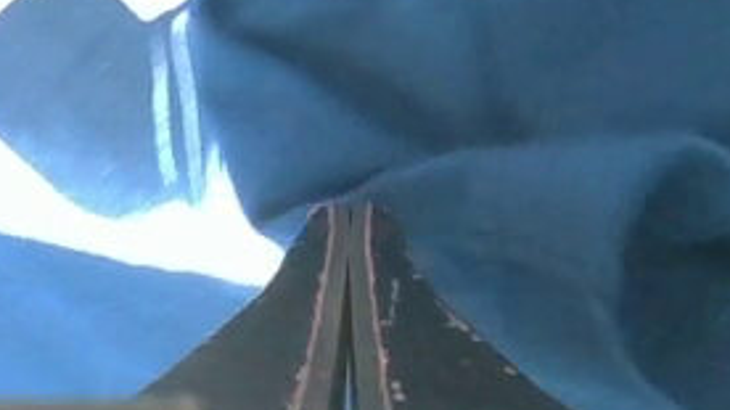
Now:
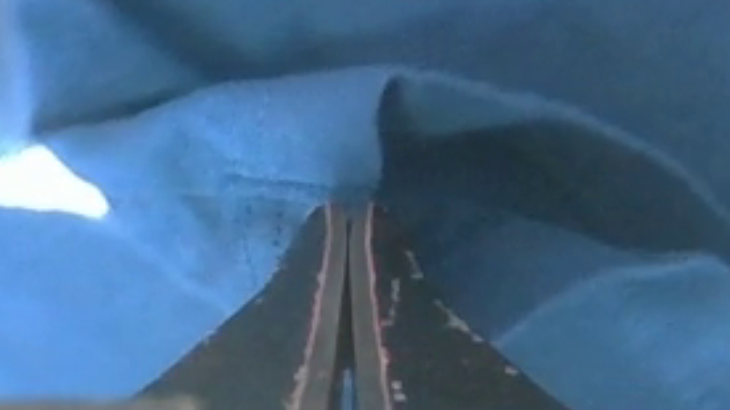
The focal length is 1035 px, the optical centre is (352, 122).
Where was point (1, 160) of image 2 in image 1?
[127, 216]
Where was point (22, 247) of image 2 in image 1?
[146, 307]
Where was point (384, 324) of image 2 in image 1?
on the gripper
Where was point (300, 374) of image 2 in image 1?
on the gripper
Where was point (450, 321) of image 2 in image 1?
on the gripper
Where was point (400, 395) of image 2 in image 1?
on the gripper
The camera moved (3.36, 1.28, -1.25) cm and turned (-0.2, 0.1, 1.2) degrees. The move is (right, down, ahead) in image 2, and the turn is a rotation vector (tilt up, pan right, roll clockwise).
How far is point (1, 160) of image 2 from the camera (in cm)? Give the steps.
Match in image 1: (127, 216)
Lens distortion: small
With the camera's turn undone = (127, 216) rotated by (0.2, -0.1, -1.2) degrees = (127, 217)
Shift in x = 127 - 1 = 126 px
Pixels from centre = 127 - 352 = -225 px
Depth = (focal length · move right - pixels from centre · move ahead) / shift = (1035 · 3.36 - (-225) · (-1.25)) / 126 = (3477.6 - 281.25) / 126 = 3196.35 / 126 = 25.4 cm
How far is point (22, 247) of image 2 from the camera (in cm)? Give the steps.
Match in image 1: (146, 307)
Lens distortion: small
With the camera's turn undone = (146, 307) rotated by (0.2, -0.1, -1.2) degrees = (148, 308)
Shift in x = 148 - 22 = 126 px
Pixels from centre = 148 - 352 = -204 px
Depth = (focal length · move right - pixels from centre · move ahead) / shift = (1035 · 3.36 - (-204) · (-1.25)) / 126 = (3477.6 - 255) / 126 = 3222.6 / 126 = 25.6 cm
